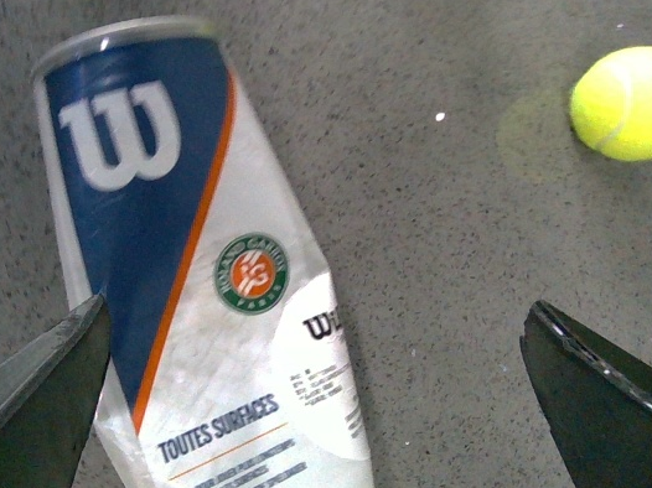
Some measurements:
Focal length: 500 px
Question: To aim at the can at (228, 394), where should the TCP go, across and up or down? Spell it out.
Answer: Two centimetres left / six centimetres down

